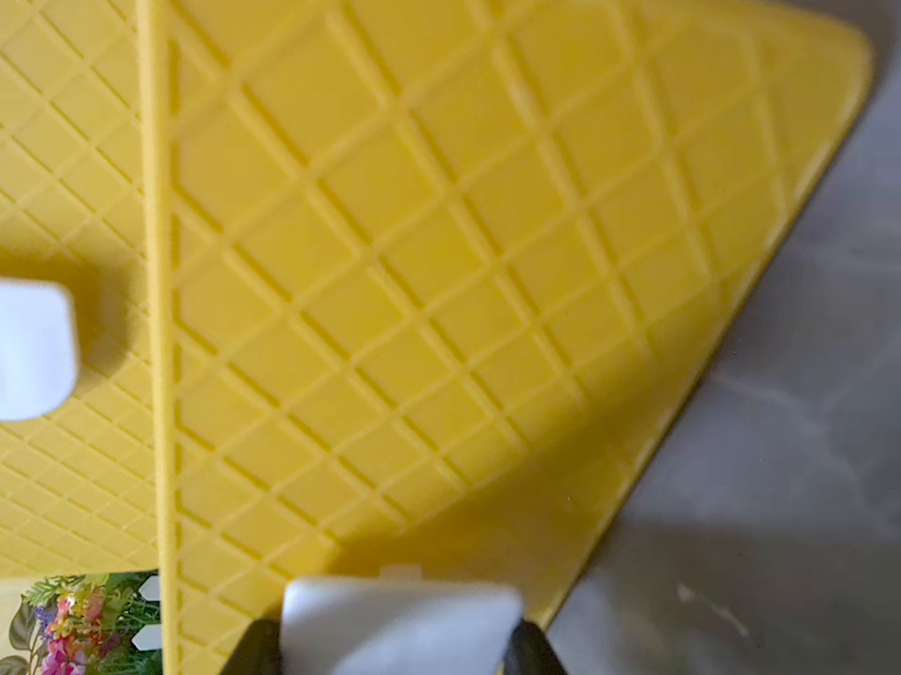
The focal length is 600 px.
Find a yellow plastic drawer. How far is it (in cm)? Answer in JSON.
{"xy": [491, 146], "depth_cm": 5.8}
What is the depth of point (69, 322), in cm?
12.1
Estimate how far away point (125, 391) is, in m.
0.143
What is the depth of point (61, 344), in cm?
12.3
